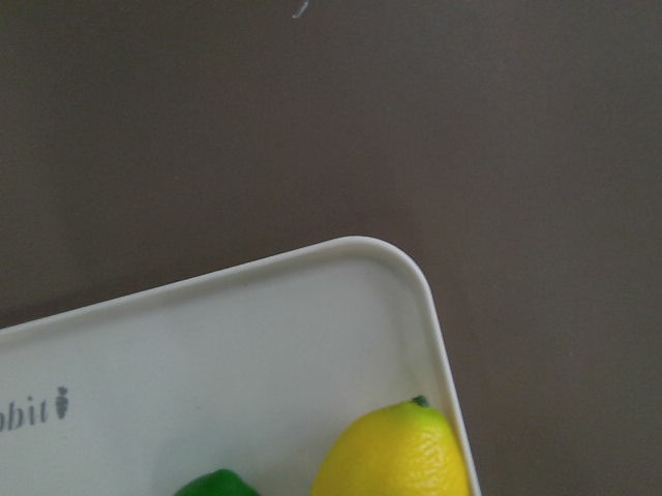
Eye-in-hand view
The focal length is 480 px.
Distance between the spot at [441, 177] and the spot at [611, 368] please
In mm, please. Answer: That's roughly 119 mm.
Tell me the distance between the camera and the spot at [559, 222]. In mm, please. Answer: Roughly 219 mm from the viewpoint.
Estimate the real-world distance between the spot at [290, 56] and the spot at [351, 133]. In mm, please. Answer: Straight line: 47 mm.
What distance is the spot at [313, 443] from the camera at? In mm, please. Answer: Roughly 235 mm from the viewpoint.
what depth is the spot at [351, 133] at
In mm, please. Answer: Somewhere near 227 mm.
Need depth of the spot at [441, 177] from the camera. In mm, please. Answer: Roughly 224 mm.
